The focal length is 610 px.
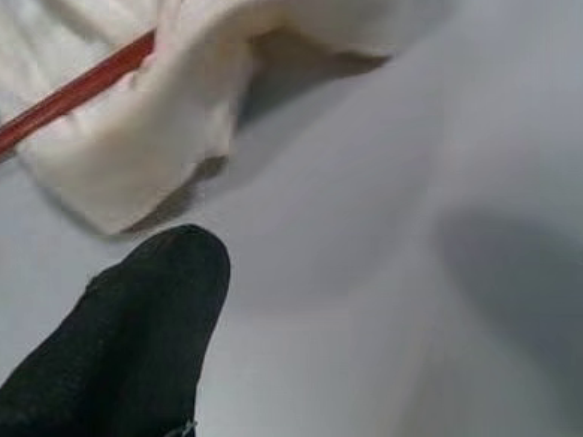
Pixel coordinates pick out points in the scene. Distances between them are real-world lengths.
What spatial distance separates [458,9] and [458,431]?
5.01 inches

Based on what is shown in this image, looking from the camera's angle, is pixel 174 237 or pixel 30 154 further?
pixel 30 154

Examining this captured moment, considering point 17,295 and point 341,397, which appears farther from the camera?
point 17,295

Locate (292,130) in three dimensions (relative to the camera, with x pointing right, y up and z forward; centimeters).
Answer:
(0.0, 2.8, 19.4)

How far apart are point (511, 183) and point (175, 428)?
12.6cm

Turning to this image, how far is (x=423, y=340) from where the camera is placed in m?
0.166

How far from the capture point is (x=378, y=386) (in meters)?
0.166

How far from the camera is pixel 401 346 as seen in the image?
167 millimetres

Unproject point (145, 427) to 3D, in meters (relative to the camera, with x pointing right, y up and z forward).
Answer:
(-0.017, -0.024, 0.072)

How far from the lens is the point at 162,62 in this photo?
0.165m

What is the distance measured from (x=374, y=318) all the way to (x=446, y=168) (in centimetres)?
4.9

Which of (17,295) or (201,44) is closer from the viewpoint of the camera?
(201,44)

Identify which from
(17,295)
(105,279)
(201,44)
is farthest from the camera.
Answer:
(17,295)

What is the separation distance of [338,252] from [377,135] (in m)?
0.038

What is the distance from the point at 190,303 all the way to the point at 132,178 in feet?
0.359

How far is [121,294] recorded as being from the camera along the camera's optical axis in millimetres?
77

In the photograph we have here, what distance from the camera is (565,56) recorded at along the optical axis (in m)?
0.177

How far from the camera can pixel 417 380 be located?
0.536 ft

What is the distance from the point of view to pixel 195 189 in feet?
0.649

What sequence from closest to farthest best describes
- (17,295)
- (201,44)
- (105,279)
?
(105,279), (201,44), (17,295)

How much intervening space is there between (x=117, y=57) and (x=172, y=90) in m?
0.053

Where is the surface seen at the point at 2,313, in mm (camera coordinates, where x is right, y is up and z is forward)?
(-96, -32, 213)

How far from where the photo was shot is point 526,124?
0.175m
